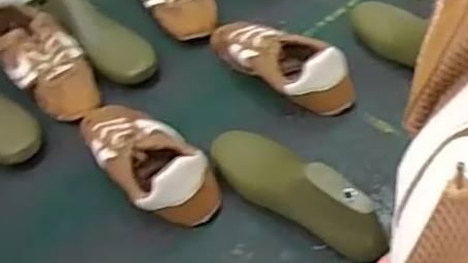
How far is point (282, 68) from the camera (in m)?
0.943
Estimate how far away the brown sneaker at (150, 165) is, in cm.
88.4
